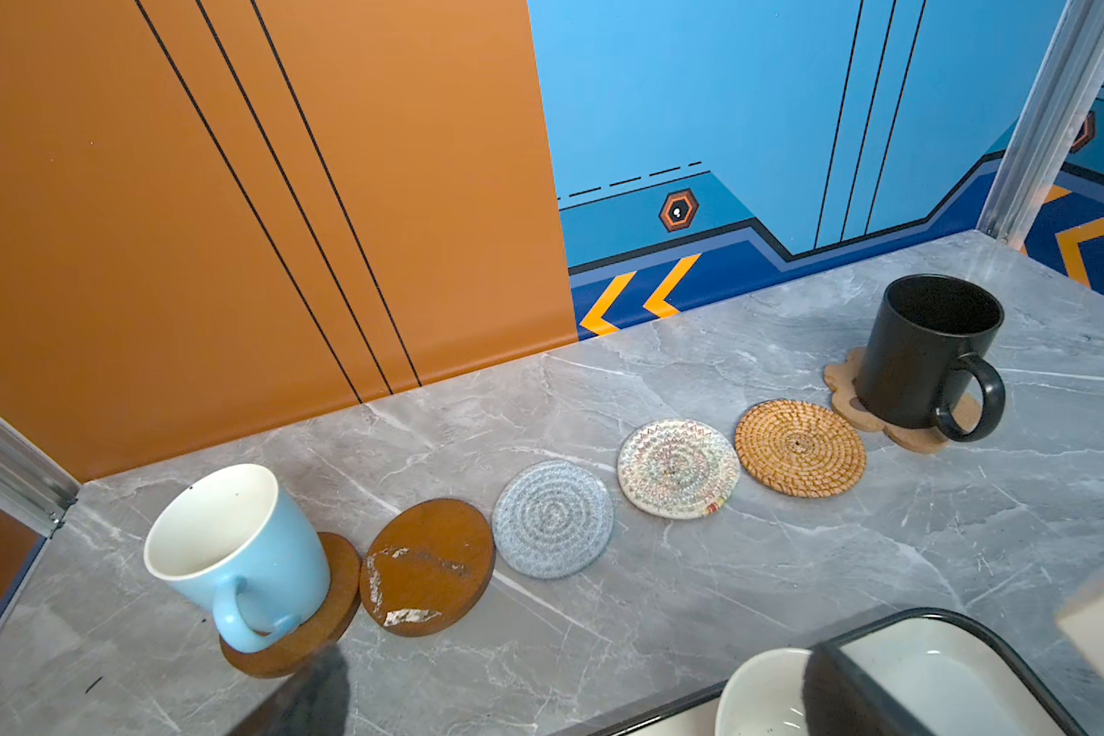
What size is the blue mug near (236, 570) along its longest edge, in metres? Roughly 0.119 m.
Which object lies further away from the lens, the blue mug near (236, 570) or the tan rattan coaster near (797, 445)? The tan rattan coaster.
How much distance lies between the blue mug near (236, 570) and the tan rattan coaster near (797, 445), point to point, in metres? Roughly 0.434 m.
